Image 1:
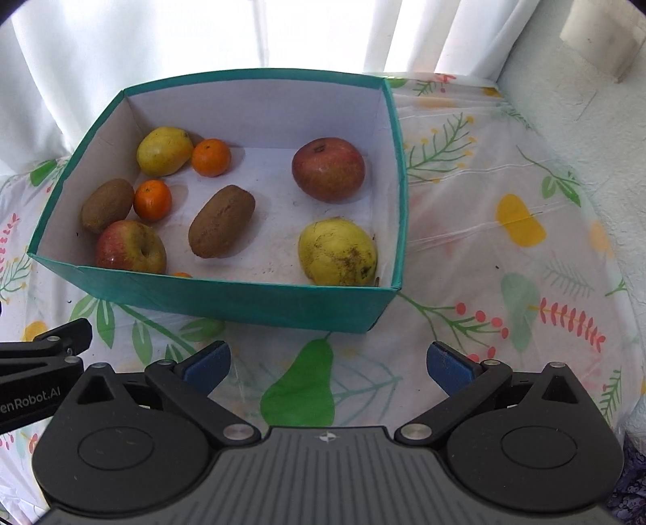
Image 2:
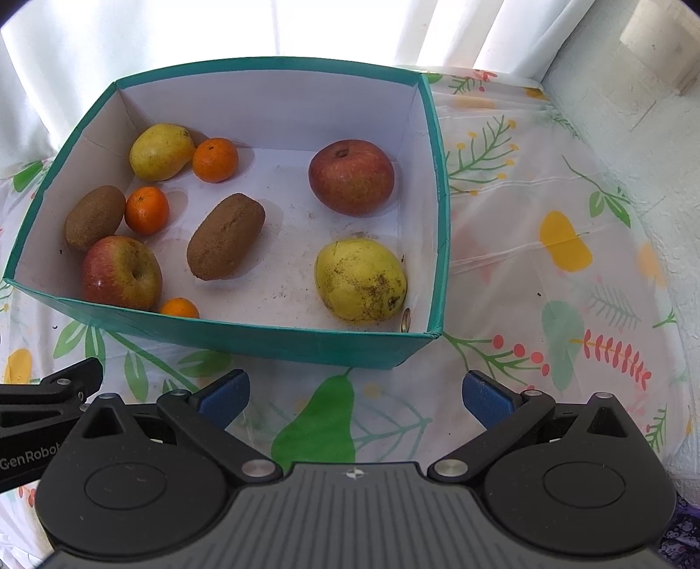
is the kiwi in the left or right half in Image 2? left
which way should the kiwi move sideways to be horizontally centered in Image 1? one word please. right
